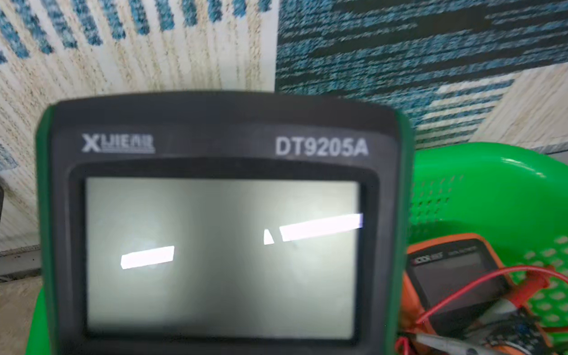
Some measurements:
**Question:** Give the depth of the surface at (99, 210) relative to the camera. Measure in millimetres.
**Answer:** 57mm

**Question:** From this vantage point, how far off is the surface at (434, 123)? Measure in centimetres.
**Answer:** 29.7cm

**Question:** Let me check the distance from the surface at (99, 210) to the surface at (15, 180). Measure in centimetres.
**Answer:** 21.8cm

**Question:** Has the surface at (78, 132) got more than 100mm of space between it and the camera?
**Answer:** no

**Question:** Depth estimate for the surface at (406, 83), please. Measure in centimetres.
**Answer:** 25.0cm

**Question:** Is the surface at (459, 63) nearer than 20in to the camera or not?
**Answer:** yes

